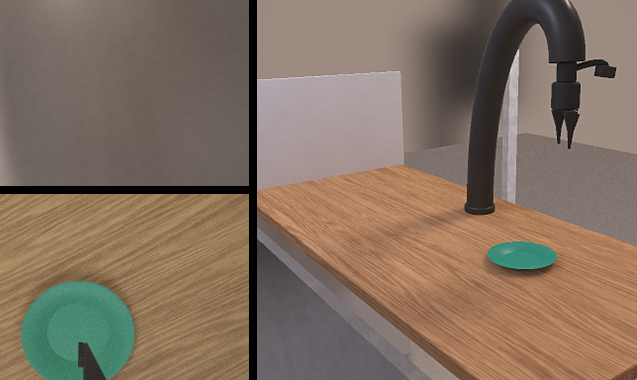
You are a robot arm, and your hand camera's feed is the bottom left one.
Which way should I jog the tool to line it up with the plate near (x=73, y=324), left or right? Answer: That's right.
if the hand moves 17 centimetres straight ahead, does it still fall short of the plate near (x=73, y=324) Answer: Yep
